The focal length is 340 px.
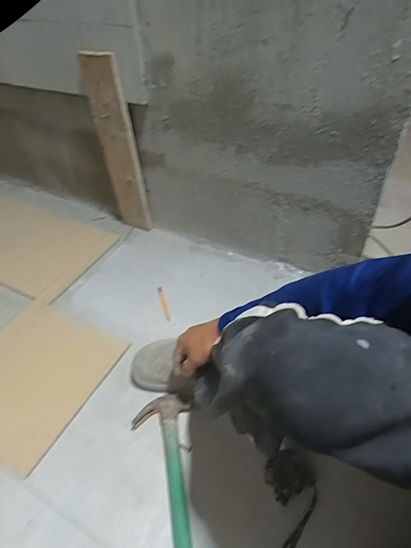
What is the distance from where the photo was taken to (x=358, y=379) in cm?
24.2

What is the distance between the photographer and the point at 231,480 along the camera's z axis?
56.5 cm

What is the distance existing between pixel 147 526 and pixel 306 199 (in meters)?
0.68

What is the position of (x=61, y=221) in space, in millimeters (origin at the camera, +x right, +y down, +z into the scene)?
(-481, -175, 1152)

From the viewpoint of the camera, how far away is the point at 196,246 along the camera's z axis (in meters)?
1.01

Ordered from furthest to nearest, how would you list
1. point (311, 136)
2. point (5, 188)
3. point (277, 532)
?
point (5, 188)
point (311, 136)
point (277, 532)

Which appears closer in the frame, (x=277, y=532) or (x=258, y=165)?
(x=277, y=532)

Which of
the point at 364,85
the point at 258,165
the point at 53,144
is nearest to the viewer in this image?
the point at 364,85

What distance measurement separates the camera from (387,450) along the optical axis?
0.26 meters

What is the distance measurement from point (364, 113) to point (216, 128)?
0.30 m

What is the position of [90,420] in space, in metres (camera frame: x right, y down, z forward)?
(-0.219, 0.279, 0.661)

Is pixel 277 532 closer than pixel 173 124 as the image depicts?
Yes

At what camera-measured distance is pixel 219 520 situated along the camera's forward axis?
53.5cm

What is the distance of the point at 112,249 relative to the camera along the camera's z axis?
102.2cm

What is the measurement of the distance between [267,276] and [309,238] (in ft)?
0.55

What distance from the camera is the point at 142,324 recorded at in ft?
2.68

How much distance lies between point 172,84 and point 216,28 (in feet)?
0.48

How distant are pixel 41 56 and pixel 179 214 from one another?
500 mm

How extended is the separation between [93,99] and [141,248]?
404 millimetres

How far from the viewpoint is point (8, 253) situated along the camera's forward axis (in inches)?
42.54

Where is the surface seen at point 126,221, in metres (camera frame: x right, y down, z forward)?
(-0.246, -0.165, 1.077)

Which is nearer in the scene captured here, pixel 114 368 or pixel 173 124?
pixel 114 368

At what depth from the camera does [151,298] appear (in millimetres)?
901
